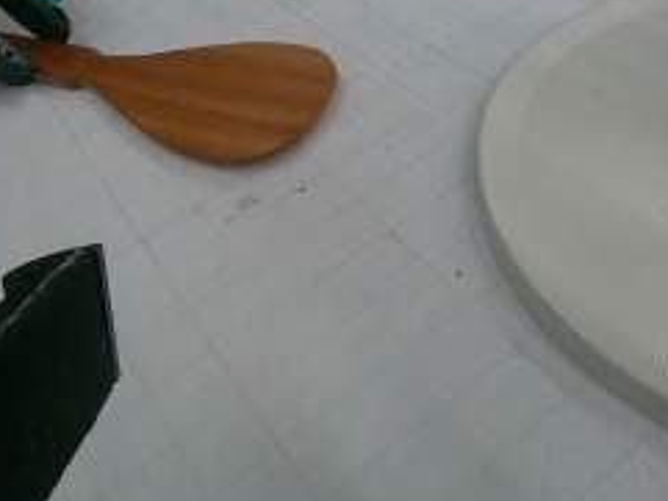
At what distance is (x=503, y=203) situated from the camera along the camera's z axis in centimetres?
19.5

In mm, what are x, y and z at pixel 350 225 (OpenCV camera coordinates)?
(6, -9, 213)

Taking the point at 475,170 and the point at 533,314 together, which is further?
the point at 475,170

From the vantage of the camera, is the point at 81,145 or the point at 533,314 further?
the point at 81,145

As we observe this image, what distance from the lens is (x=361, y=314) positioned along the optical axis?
0.19 m

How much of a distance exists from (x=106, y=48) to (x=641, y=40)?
25.3 centimetres

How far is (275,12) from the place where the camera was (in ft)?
1.01

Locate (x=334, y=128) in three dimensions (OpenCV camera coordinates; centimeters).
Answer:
(0.0, -5.0, 24.5)

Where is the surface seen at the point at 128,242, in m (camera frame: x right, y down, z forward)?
(-0.077, -0.003, 0.224)

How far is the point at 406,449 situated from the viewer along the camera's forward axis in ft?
0.53

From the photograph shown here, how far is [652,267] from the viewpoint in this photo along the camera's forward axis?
0.17 meters

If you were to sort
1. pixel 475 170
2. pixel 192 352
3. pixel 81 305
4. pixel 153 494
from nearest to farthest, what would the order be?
pixel 81 305
pixel 153 494
pixel 192 352
pixel 475 170

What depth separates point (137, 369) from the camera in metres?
0.19

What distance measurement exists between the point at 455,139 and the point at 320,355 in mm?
102

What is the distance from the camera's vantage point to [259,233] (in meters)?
0.22

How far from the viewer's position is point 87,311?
0.08 meters

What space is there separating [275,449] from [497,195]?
0.10m

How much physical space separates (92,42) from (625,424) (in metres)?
0.30

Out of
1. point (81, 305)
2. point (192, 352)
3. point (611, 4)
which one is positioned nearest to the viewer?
point (81, 305)

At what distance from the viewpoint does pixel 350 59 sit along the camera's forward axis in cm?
27.3

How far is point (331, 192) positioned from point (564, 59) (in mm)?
105

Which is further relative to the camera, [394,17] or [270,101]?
[394,17]

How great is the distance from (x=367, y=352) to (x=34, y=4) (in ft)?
0.82
